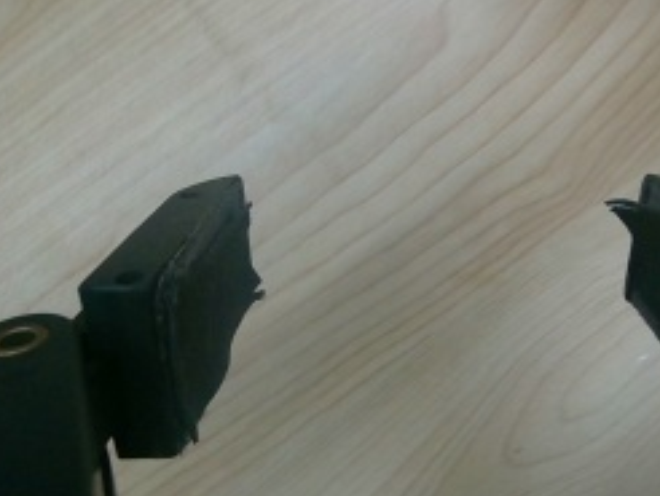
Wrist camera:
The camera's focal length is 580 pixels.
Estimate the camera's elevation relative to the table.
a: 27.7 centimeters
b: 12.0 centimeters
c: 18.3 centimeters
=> c: 18.3 centimeters
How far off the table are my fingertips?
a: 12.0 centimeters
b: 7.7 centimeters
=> b: 7.7 centimeters
